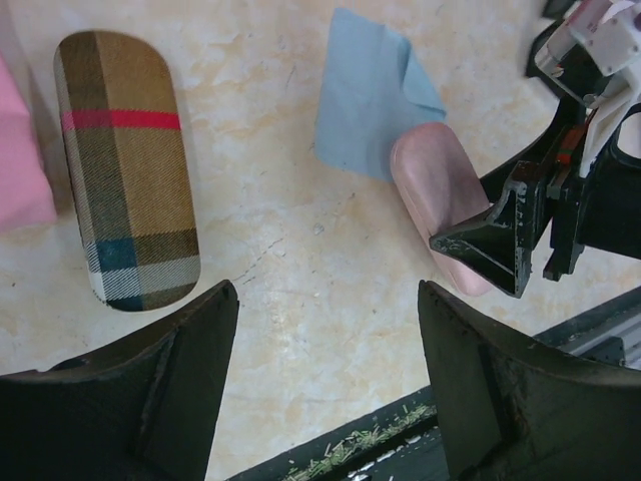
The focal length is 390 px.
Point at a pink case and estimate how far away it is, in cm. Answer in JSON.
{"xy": [439, 185], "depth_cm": 30.1}
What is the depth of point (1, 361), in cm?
21.3
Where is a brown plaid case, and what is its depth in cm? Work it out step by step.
Pixel: (118, 112)
Endpoints: (105, 31), (151, 308)
Size in pixels = √((151 - 105)² + (308 - 31)²) = 281 px
Physical size ≈ 15.5 cm
Depth = focal length · physical size / size in pixels = 390 · 15.5 / 281 = 21.5 cm
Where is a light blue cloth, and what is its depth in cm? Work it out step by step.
Pixel: (379, 94)
Endpoints: (372, 175), (393, 32)
Size in pixels = √((393 - 372)² + (175 - 32)²) = 145 px
Physical size ≈ 13.4 cm
Depth = focal length · physical size / size in pixels = 390 · 13.4 / 145 = 36.0 cm
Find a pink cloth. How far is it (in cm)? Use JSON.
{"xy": [25, 190], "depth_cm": 19.5}
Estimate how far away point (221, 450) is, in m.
0.273
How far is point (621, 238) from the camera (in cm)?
21.9
